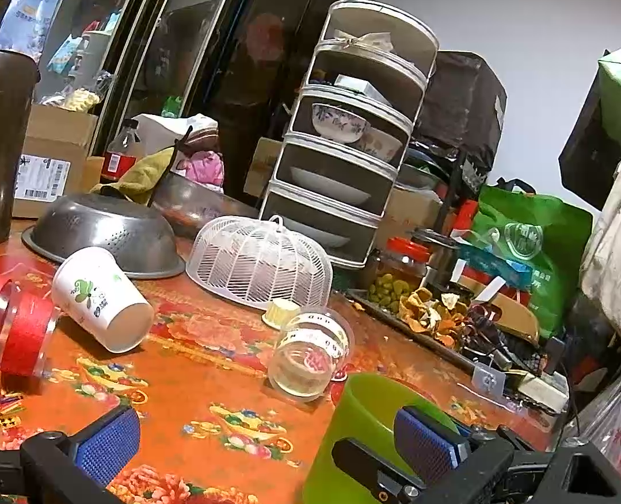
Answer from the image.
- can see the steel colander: yes
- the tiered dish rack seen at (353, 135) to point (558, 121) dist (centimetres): 98.4
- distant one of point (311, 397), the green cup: point (311, 397)
